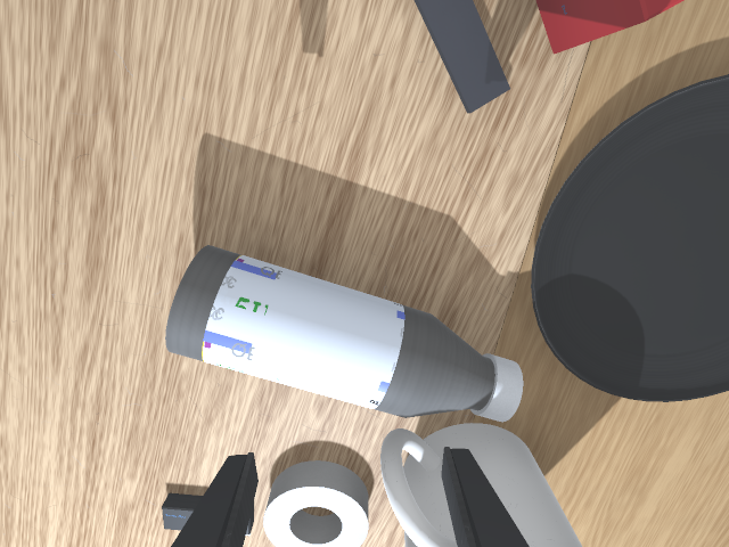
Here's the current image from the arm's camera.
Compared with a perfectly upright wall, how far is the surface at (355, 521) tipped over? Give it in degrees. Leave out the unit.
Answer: 90
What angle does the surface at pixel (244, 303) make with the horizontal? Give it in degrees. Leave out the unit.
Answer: 39
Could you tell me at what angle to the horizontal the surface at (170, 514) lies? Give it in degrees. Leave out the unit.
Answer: 1
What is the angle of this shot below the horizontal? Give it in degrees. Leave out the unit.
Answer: 69
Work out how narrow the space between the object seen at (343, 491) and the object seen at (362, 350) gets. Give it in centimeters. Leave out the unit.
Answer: 7.4
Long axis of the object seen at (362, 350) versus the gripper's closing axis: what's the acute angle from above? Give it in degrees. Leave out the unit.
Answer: 19
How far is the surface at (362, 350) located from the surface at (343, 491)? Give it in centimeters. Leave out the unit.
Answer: 11.8
